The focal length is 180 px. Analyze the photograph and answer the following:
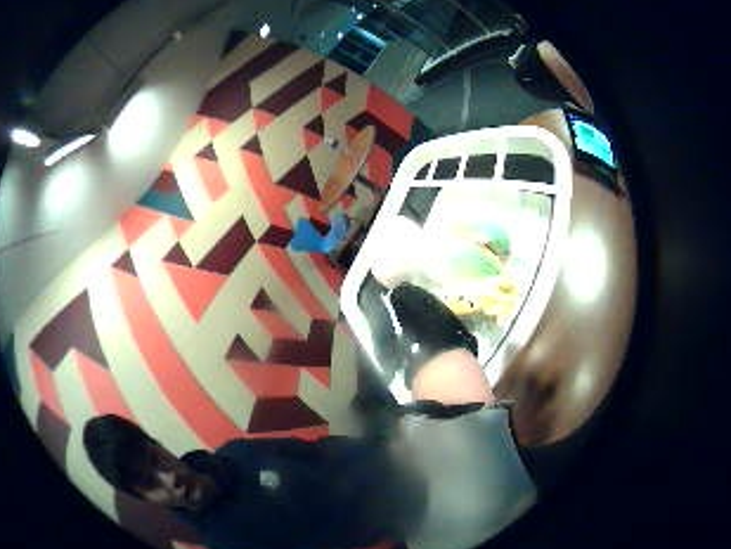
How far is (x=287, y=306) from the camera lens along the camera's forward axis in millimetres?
1568

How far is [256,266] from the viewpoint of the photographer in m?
1.581

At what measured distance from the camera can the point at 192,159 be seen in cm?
124.7

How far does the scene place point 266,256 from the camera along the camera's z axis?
1.747 m

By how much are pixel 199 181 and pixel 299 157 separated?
1.257m

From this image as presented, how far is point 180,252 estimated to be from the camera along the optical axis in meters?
1.039

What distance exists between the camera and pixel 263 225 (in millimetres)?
1861

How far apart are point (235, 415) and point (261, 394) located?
0.716 feet

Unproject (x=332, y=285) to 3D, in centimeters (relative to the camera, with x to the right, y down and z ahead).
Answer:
(-39.9, 13.3, 222.9)

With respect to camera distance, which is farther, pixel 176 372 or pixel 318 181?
pixel 318 181

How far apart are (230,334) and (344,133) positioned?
264.9 cm

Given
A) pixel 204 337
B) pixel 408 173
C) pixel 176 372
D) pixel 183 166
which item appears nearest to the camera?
pixel 408 173

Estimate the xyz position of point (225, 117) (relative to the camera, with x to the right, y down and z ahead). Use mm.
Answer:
(-1583, -1959, 1302)

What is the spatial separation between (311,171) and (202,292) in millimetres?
1887

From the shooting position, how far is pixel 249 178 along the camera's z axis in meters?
1.711

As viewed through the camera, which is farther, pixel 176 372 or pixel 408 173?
pixel 176 372

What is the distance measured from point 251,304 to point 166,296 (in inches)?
27.02

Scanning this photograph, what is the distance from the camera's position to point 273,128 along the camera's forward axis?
1.653 meters

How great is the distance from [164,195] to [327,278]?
7.047 feet

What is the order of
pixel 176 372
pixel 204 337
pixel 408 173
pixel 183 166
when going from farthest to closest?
pixel 183 166, pixel 204 337, pixel 176 372, pixel 408 173

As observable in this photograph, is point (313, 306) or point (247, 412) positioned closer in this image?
point (247, 412)

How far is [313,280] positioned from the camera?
2.040 metres

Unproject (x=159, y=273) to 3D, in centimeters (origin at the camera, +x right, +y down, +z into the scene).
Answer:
(-152.3, 1.7, 82.0)
